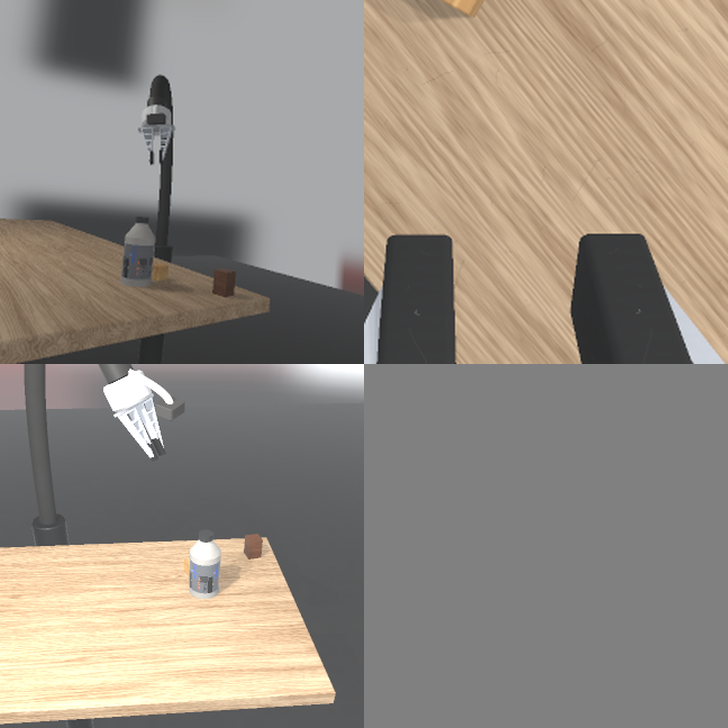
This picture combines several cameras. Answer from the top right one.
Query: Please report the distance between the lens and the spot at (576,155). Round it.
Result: Approx. 0.38 metres
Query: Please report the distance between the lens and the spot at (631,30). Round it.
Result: Approx. 0.37 metres
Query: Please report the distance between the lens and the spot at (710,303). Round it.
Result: Approx. 0.40 metres
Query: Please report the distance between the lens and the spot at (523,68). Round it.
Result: Approx. 0.37 metres
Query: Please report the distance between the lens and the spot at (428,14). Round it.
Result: Approx. 0.37 metres
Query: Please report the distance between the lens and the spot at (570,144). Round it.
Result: Approx. 0.38 metres
